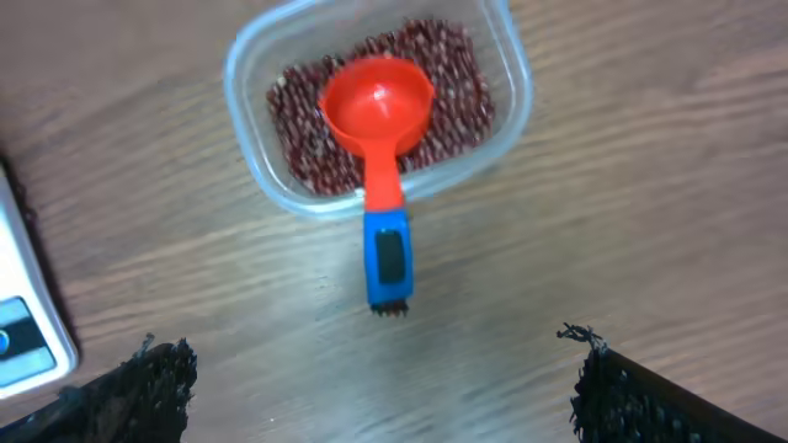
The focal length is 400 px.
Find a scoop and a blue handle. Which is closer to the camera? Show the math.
Scoop: pixel (376, 103), depth ≈ 25.5 cm
Blue handle: pixel (387, 231), depth ≈ 19.7 cm
Comparison: 19.7 < 25.5
Closer to the camera: blue handle
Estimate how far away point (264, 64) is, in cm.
22.8
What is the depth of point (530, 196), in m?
0.287
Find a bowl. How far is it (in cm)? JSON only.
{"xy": [308, 30], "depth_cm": 22.5}
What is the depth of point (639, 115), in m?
0.287
